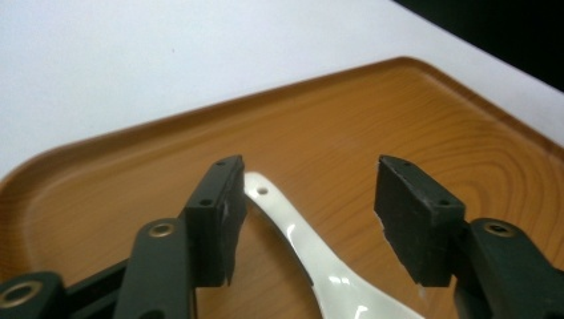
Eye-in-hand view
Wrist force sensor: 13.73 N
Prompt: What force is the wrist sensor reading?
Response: 13.73 N

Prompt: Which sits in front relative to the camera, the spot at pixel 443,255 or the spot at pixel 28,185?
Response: spot at pixel 443,255

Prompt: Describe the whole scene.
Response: A glossy white spoon lies on a brown tray with a wood-grain pattern and rounded corners. The tray sits on a white surface, and a dark area shows in the top right corner. Two dark gripper fingers reach in from the bottom, one on each side of the spoon.

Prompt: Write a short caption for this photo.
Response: White spoon on a wooden tray

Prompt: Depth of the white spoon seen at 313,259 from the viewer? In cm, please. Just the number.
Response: 11.5

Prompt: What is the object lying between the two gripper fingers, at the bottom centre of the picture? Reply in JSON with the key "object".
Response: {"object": "white spoon"}

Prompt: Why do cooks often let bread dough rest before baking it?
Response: Resting gives the yeast time to make gas, so the dough rises and the bread turns out lighter.

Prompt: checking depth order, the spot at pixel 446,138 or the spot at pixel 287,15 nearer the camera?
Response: spot at pixel 446,138

